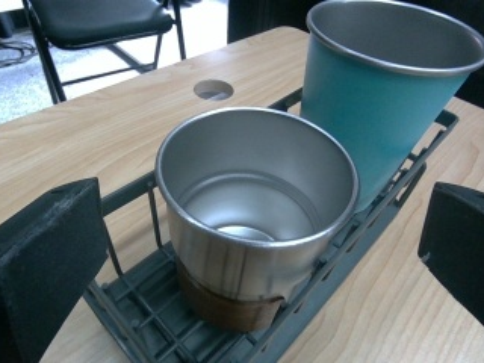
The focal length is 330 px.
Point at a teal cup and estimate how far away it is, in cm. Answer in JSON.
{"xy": [395, 55], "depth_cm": 19.6}
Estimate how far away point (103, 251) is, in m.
0.090
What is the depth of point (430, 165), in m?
0.335
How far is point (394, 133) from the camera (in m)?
0.161
